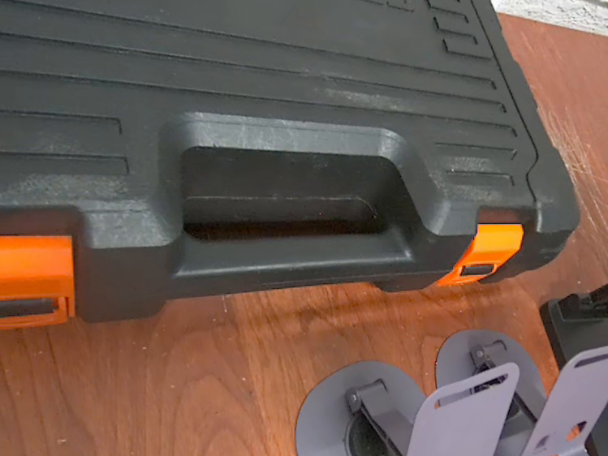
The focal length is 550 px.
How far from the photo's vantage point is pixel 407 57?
0.323 m

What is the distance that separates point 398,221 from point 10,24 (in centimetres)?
17.7

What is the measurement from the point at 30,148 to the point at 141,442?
0.120 meters

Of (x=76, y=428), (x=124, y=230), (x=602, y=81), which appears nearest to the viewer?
(x=124, y=230)

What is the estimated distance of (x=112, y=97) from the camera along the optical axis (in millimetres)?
242

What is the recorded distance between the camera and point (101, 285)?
22.9cm

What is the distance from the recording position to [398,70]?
0.315m

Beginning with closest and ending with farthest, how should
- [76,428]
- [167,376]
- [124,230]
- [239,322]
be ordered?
1. [124,230]
2. [76,428]
3. [167,376]
4. [239,322]

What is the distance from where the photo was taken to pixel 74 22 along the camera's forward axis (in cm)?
25.6

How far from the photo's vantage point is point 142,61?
0.258m

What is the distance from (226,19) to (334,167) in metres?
0.082

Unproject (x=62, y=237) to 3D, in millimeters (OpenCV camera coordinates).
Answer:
(-82, 5, 216)

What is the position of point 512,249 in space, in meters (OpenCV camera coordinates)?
(0.122, 0.012, 0.303)

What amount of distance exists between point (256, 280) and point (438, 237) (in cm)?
9.2

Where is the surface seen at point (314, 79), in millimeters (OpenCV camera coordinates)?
(8, -68, 288)

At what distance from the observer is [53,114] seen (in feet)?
0.751

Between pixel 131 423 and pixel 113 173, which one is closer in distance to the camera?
pixel 113 173

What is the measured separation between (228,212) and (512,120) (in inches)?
7.08

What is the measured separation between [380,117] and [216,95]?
0.269 ft

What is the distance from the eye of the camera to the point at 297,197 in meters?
0.283

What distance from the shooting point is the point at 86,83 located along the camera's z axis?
0.242m

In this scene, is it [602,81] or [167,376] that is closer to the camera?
[167,376]

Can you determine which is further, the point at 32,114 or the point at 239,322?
the point at 239,322
